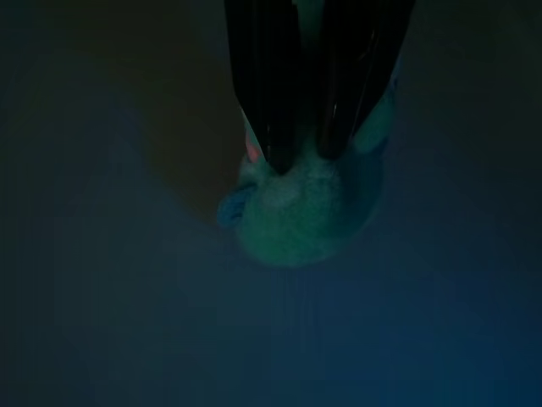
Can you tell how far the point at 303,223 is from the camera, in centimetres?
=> 10.6 centimetres
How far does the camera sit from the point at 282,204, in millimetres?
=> 104 millimetres
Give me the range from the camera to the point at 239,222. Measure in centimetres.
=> 12.2 centimetres
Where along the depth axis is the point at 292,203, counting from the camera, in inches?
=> 4.0 inches
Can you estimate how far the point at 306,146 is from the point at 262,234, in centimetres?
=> 4.0 centimetres
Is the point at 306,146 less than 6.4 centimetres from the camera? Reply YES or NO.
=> NO
